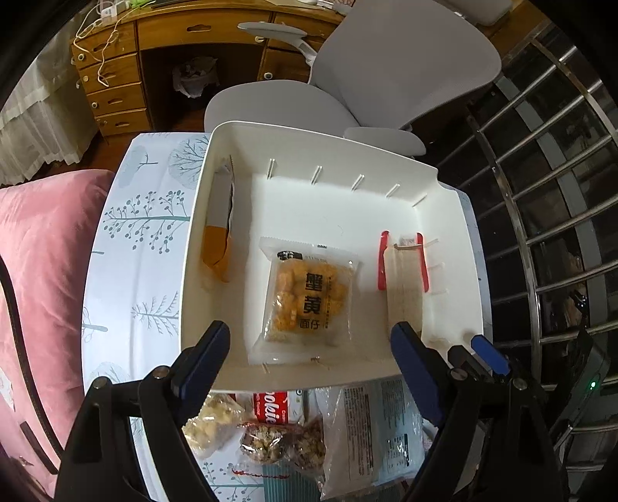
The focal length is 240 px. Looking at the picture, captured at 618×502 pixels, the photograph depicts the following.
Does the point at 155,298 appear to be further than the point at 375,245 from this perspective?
No

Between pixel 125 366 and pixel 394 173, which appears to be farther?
pixel 394 173

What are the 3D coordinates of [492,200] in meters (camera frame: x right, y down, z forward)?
(0.492, -0.163, 0.481)

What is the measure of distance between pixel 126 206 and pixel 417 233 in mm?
425

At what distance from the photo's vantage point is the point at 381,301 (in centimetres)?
30.3

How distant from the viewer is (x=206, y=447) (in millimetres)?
169

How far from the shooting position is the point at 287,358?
22.3cm

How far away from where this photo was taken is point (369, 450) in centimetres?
18.3

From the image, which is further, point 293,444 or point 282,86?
point 282,86

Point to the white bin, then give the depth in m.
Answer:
[216, 162], 0.222 m

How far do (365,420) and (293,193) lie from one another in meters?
0.287

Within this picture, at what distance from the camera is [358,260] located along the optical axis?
1.018ft

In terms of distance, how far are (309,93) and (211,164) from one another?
0.650 m

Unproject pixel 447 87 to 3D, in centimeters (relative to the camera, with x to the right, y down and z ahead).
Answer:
(32.6, -40.8, 37.2)

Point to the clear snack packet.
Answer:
(307, 299)

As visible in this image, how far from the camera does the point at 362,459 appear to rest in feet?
0.578

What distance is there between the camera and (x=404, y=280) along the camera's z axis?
0.305m

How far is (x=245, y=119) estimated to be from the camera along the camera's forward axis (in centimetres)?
55.9

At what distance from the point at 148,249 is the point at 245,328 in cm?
14.8
